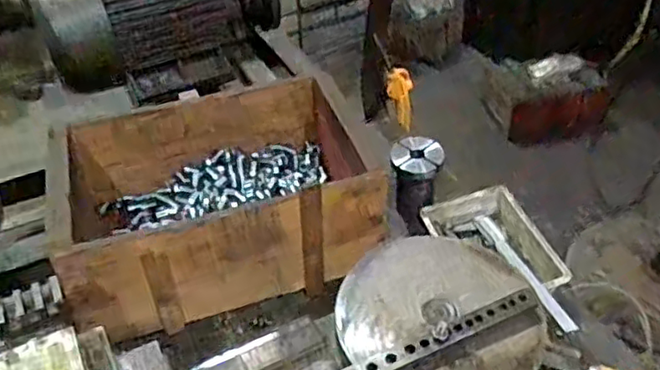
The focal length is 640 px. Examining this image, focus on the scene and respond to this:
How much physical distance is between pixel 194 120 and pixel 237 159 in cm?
7.7

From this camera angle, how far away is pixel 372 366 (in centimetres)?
52.8

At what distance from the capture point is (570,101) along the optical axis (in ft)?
6.937

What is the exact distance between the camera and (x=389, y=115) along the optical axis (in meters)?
1.065

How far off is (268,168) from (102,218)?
0.750ft

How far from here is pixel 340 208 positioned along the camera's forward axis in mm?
716

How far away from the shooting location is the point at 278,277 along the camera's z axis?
74.9 cm

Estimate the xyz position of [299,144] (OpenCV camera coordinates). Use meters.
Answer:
(-0.042, -0.058, 0.906)

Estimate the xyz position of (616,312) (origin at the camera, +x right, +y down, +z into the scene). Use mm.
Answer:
(726, 325, 1580)

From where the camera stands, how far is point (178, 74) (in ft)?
3.336

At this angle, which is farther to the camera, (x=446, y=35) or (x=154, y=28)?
(x=446, y=35)

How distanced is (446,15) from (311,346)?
80.66 inches

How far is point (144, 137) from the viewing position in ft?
2.774

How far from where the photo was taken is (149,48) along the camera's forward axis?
0.986 m

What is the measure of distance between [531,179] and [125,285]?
184.2 centimetres

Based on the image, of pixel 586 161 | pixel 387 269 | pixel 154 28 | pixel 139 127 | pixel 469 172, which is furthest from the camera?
pixel 469 172

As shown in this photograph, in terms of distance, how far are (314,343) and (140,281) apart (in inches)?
8.37

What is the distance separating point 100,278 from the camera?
66.4cm

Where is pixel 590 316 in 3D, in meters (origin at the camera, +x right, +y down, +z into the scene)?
(0.677, 0.341, 1.618)

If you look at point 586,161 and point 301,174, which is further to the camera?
point 586,161

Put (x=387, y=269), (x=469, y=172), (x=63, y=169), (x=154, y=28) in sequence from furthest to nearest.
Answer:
(x=469, y=172)
(x=154, y=28)
(x=63, y=169)
(x=387, y=269)

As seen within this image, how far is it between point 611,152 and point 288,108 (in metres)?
1.486

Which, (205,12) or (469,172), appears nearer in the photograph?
(205,12)
